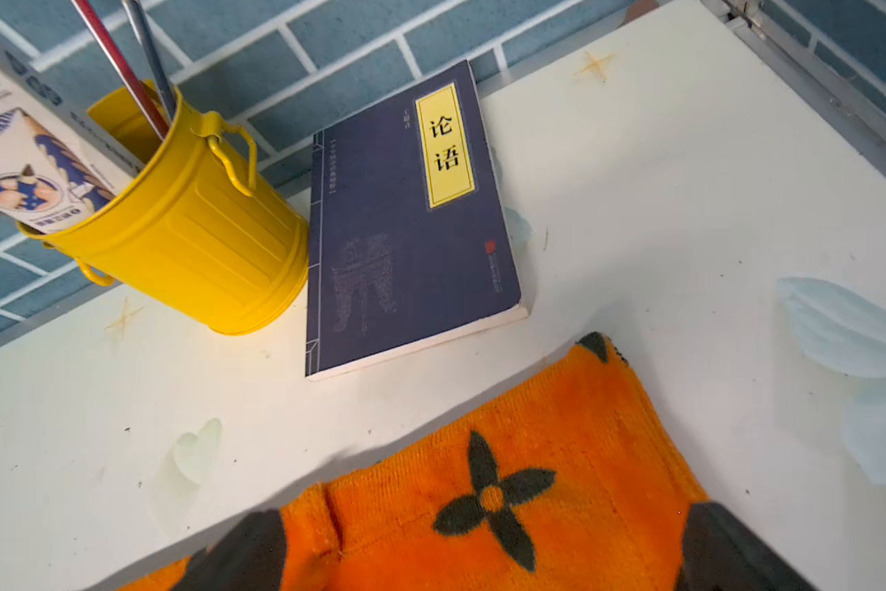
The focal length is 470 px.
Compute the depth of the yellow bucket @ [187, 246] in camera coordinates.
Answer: Roughly 0.243 m.
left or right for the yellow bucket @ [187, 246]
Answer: For the yellow bucket @ [187, 246], it's left.
